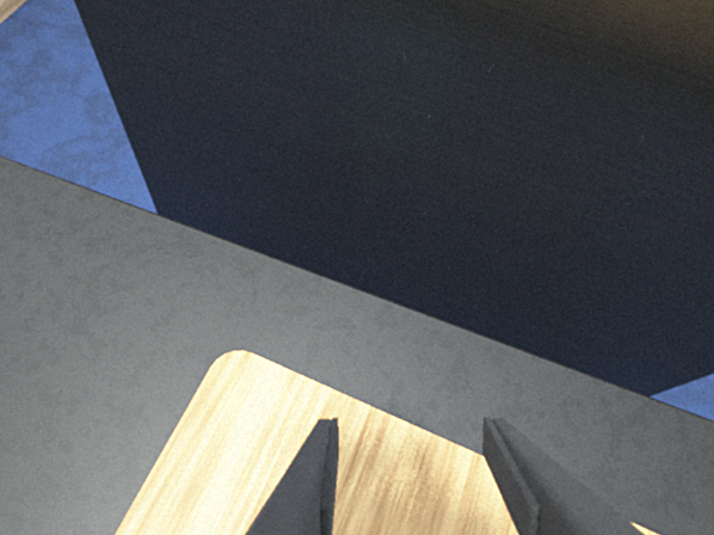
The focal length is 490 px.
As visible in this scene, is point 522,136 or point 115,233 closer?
point 115,233

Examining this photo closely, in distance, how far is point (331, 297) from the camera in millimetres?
268

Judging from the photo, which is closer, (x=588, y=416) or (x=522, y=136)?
(x=588, y=416)

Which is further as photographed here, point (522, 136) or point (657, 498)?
point (522, 136)

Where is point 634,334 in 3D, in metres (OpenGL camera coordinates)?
(0.265, -0.065, -0.476)

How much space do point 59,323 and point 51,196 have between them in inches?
3.06

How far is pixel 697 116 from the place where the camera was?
277 millimetres

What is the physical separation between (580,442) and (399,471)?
0.311ft

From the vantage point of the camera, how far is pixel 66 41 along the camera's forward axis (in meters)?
1.253

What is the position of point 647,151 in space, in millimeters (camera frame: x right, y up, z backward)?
(178, 71, -306)

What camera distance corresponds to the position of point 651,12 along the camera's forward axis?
0.242 m

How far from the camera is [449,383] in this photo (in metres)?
0.254

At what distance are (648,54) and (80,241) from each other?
31.4cm

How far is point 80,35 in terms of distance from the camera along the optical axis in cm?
126.9

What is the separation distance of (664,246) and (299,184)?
0.298 m

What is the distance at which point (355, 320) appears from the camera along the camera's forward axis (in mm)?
263

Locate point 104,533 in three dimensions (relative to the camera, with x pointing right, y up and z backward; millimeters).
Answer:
(-105, -111, -203)

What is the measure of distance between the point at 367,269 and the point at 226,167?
0.593ft

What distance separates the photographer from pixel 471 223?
1.372 feet

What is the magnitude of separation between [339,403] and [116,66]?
0.334 metres

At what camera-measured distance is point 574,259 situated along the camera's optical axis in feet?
1.354
